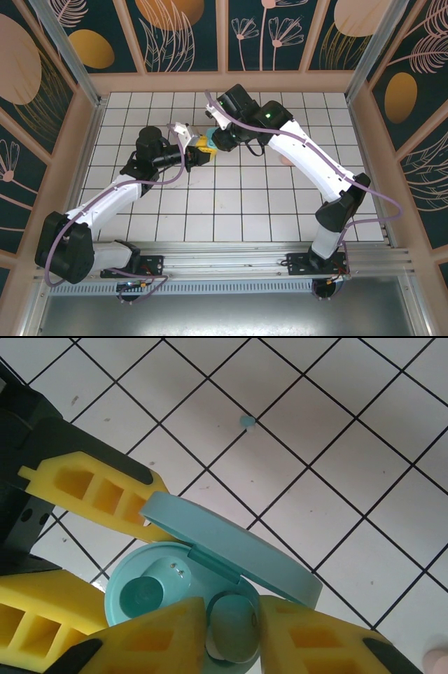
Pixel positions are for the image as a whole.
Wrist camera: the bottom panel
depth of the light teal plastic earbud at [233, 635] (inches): 3.3
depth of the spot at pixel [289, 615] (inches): 2.9
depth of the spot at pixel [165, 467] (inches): 15.5
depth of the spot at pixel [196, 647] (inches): 2.9
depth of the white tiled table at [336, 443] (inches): 15.1
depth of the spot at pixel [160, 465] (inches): 15.5
